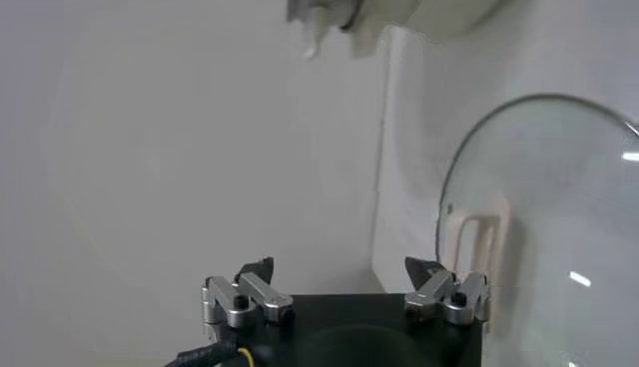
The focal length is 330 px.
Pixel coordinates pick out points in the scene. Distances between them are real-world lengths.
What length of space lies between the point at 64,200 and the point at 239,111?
1.291ft

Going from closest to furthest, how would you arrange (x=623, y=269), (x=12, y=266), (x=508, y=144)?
(x=623, y=269) → (x=508, y=144) → (x=12, y=266)

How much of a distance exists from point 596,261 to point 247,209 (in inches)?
23.18

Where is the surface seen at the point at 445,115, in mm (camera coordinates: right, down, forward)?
(165, -96, 438)

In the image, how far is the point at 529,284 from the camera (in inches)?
11.14

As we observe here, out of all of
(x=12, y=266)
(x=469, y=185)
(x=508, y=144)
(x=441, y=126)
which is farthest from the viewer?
(x=12, y=266)

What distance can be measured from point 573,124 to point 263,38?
21.91 inches

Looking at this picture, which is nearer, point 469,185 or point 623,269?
point 623,269

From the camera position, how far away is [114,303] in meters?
0.70

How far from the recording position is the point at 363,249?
2.467ft

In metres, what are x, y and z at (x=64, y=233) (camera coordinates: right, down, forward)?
(-0.526, 0.096, 0.661)

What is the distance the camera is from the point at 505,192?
0.32 m

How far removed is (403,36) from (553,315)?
509 millimetres

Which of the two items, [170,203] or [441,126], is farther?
[170,203]

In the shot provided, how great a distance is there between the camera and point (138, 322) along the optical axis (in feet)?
2.33

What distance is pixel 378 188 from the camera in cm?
71.1

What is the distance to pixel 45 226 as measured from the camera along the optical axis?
65.5 cm

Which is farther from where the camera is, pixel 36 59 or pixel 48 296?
pixel 48 296

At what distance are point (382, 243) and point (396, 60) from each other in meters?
0.36

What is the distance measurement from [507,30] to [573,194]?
177 mm

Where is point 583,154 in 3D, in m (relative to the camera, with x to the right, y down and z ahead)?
(0.192, -0.024, 0.238)

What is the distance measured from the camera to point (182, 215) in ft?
2.24

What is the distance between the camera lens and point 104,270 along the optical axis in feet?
2.24
